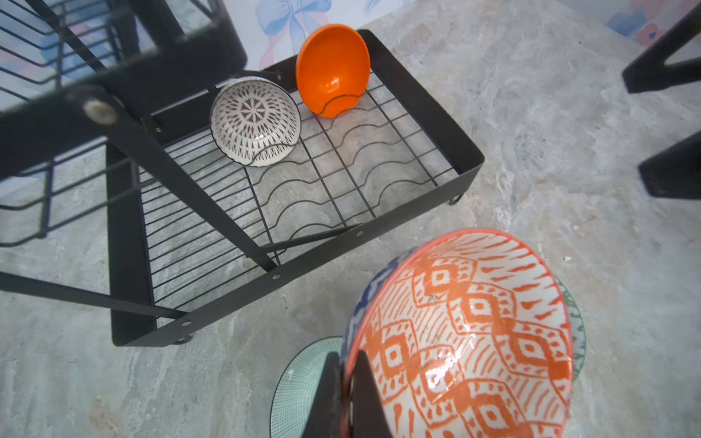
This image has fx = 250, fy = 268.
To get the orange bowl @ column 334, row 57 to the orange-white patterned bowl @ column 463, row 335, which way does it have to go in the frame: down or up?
down
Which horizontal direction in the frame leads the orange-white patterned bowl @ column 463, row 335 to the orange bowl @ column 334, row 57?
left
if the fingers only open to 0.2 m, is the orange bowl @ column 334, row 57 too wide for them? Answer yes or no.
no
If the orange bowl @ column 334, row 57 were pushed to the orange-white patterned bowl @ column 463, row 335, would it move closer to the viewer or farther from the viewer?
closer
